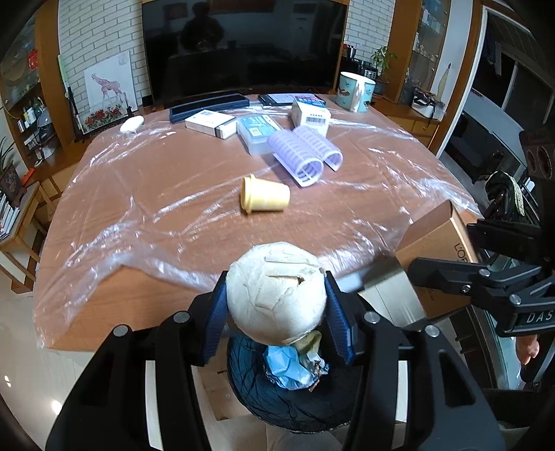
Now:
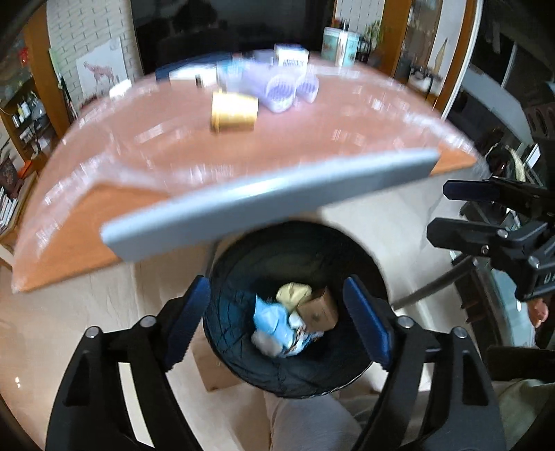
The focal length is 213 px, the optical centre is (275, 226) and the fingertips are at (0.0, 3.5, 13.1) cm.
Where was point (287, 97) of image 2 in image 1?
[315, 175]
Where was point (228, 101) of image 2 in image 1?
[261, 187]
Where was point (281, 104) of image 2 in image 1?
[308, 182]
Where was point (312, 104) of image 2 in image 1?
[336, 173]
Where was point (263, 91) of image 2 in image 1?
[290, 165]
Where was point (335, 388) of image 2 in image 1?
[339, 425]
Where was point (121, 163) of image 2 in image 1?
[150, 244]
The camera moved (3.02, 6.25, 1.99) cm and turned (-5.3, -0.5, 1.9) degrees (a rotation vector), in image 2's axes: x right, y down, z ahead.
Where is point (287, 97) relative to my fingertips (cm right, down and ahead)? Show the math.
Same point in image 1: (315, 175)
Lens distortion: too large to triangulate
Depth ≈ 20.2 cm
Right of the camera ≈ 1.3 cm
Down from the camera ≈ -14.1 cm
From the fingertips = (right, down, depth) − fingertips = (1.3, -14.1, 20.2) − (0.0, 3.5, 13.1) = (1.3, -17.6, 7.1) cm
Would closing now pinch that exact spot? no
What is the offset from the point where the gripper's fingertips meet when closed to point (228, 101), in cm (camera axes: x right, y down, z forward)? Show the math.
Same point in image 1: (261, 187)
Lens distortion: too large to triangulate
Depth ≈ 15.7 cm
Right of the camera ≈ -4.1 cm
Down from the camera ≈ -10.6 cm
From the fingertips = (right, down, depth) − fingertips = (-4.1, -10.6, 15.7) − (0.0, 3.5, 13.1) = (-4.1, -14.1, 2.6) cm
Would closing now pinch that exact spot? no
